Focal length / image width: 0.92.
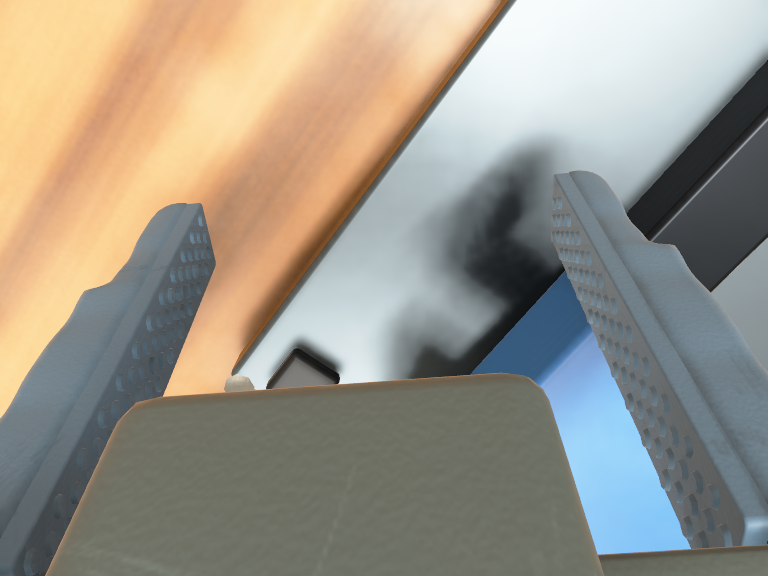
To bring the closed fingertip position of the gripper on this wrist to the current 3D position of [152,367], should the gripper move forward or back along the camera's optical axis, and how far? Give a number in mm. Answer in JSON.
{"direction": "back", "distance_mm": 43}

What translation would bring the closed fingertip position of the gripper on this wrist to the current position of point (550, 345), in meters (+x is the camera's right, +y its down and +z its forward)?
(0.037, 0.028, -0.015)

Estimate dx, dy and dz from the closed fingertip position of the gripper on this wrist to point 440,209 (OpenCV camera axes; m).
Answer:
(0.017, -0.006, 0.036)

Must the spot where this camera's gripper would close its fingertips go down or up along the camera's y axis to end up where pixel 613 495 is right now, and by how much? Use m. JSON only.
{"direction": "down", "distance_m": 0.063}

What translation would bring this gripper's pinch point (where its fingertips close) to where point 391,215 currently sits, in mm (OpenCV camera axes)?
(3, -5, 37)

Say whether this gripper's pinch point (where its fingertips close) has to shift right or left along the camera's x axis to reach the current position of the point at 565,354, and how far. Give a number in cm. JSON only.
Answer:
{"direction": "right", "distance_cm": 3.9}

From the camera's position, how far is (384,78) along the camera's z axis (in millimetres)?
205

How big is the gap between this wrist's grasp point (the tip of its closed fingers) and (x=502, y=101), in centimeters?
5.3

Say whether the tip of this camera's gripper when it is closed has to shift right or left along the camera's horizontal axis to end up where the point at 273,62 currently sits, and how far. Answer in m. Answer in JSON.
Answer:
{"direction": "left", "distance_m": 0.031}

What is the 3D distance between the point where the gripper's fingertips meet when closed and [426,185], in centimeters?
3.8

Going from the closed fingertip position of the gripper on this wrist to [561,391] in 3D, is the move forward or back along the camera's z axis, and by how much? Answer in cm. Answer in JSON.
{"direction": "back", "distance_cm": 1.9}

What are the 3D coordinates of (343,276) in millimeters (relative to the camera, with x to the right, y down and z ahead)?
(-12, -3, 214)

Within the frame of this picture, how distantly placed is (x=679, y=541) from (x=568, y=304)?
2.43 inches

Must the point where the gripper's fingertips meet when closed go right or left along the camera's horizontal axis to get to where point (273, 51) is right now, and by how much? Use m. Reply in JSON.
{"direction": "left", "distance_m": 0.030}

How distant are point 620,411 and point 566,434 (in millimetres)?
12

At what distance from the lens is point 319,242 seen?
0.23m

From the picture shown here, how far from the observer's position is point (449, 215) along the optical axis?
205 mm

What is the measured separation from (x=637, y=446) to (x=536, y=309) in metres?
0.04

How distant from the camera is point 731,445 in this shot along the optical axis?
86mm

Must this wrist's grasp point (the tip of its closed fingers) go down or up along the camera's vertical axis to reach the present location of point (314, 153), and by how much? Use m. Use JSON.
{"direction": "up", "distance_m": 0.025}
